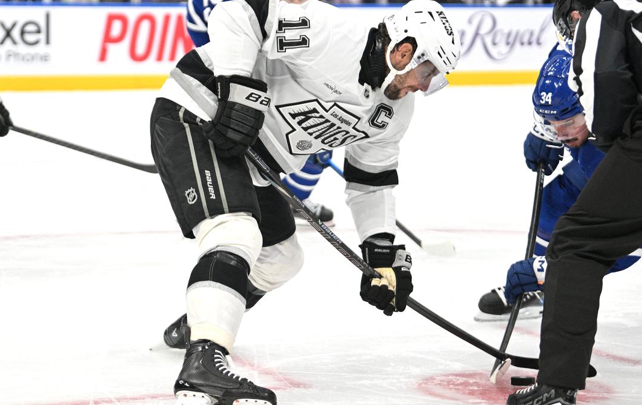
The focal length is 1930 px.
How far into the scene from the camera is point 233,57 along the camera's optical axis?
455cm

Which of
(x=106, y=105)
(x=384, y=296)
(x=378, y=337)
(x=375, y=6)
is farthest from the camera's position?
(x=375, y=6)

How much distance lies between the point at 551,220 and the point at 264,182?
5.12 ft

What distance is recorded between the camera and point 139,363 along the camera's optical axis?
535 centimetres

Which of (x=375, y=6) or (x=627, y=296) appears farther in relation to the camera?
(x=375, y=6)

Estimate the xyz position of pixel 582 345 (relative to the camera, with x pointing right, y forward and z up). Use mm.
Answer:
(511, 3779, -281)

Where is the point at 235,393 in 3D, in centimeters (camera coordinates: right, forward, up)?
(-18, 400, -40)

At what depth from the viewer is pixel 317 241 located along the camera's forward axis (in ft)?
28.5

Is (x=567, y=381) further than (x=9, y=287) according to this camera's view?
No

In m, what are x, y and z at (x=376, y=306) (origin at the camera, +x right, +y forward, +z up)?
(0.14, 4.88, -0.26)

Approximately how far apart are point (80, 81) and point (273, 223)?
12.6 m

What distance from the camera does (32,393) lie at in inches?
190

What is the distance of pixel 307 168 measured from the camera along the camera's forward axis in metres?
8.83

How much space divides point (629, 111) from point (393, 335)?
2323 mm

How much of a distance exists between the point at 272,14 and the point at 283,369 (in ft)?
3.70

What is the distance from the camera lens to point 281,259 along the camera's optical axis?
5.29 m

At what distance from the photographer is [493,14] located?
1996 centimetres

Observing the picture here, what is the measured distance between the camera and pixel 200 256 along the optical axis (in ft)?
14.0

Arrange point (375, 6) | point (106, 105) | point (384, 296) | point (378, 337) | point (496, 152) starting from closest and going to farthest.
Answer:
point (384, 296) → point (378, 337) → point (496, 152) → point (106, 105) → point (375, 6)

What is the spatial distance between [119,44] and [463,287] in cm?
1091

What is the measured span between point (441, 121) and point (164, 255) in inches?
316

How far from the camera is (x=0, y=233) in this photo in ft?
28.3

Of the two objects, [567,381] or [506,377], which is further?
[506,377]
